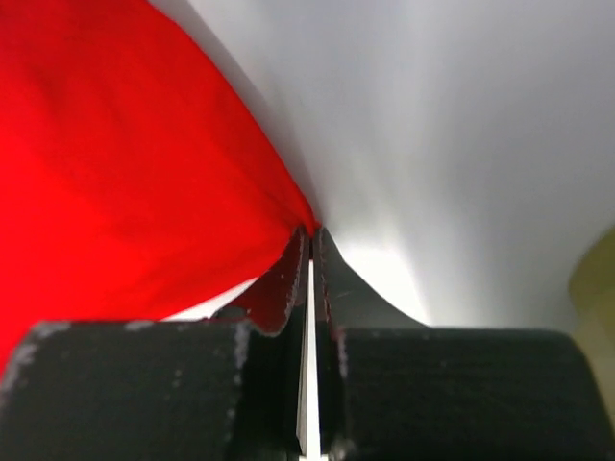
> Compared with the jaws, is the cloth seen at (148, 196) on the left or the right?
The answer is left.
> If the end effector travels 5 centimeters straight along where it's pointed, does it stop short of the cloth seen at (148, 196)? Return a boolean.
false
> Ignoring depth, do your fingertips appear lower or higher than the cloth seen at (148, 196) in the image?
The fingertips are lower in the image.
